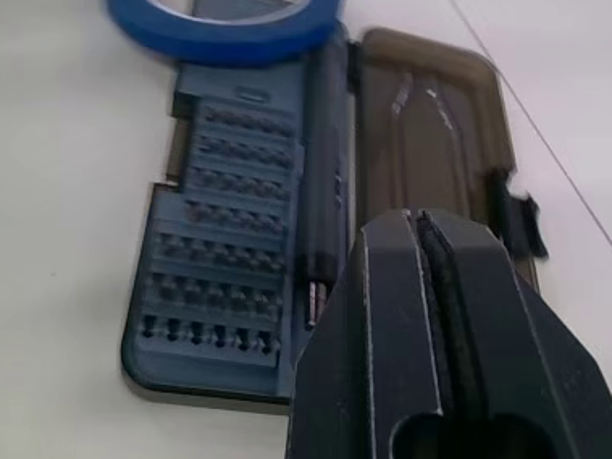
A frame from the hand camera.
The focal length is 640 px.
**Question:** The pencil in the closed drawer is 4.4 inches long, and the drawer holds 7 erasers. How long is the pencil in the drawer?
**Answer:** 4.4 inches.

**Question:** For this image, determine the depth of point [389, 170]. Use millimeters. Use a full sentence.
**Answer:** Point [389, 170] is at a depth of 297 mm.

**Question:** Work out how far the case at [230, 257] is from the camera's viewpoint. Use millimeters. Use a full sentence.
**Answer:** In this image, the depth of the case at [230, 257] is roughly 236 mm.

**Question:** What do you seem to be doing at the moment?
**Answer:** Reaching toward the open case.

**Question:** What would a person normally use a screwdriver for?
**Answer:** Turning screws.

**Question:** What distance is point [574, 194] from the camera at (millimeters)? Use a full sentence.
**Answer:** From where the picture was taken, point [574, 194] is about 337 mm away.

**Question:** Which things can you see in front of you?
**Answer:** I can see an open case holding rows of small bits and a dark screwdriver, a blue ring-shaped object that looks like a roll of tape, and my gripper, all over a pale surface.

